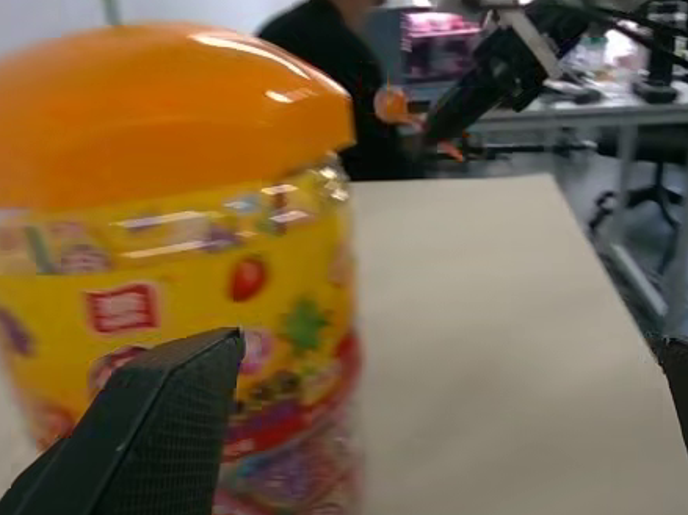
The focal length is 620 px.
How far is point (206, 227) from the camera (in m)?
0.155
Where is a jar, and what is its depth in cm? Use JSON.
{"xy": [146, 329], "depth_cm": 15.8}
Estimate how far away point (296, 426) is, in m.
0.197
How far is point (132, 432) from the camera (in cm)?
6.5
